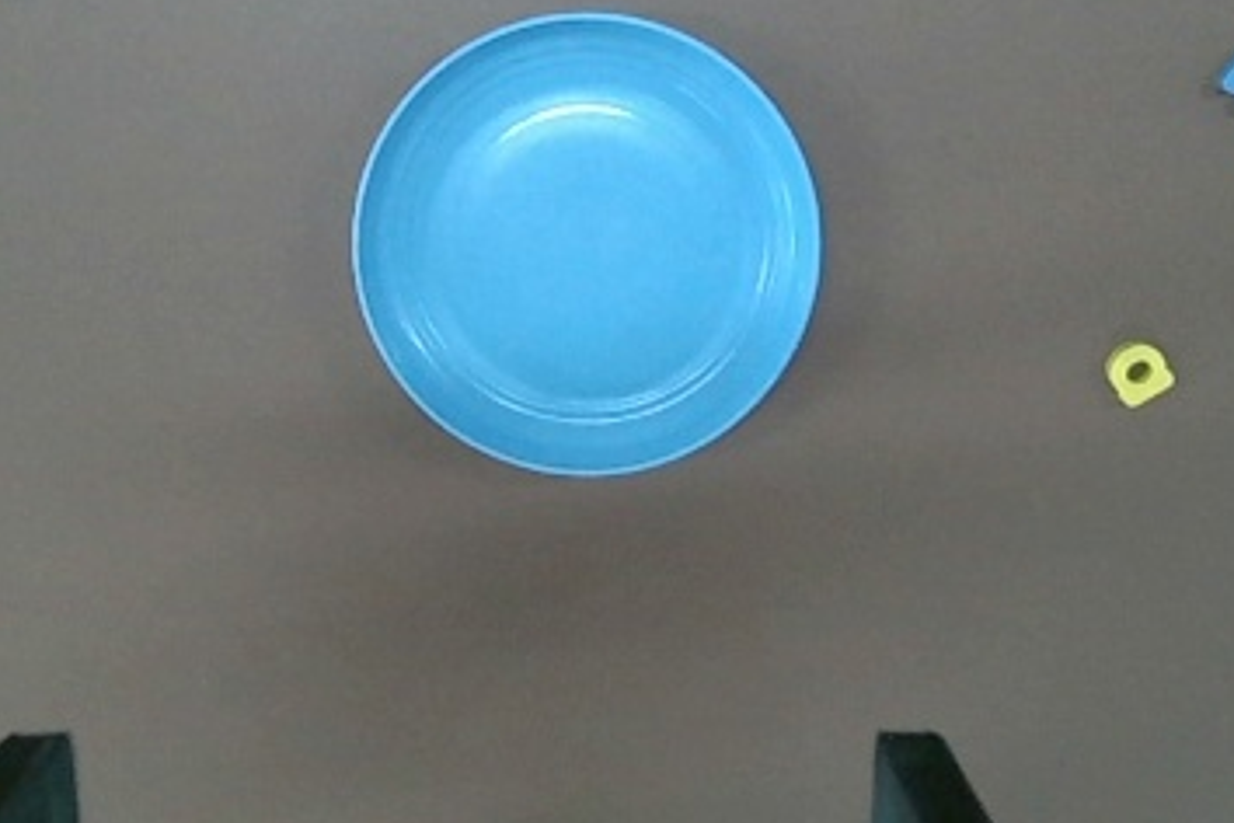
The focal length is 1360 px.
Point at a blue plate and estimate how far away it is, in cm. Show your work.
Pixel: (590, 204)
Edge pixels: (353, 244), (817, 244)
Size in the image = 817 - 353 = 464 px
Real size ~ 19.6 cm
Depth = focal length * real size / size in the image = 1360 * 19.6 / 464 = 57.4 cm
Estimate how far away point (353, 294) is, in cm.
60.1
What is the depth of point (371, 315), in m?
0.576
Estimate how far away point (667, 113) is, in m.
0.581
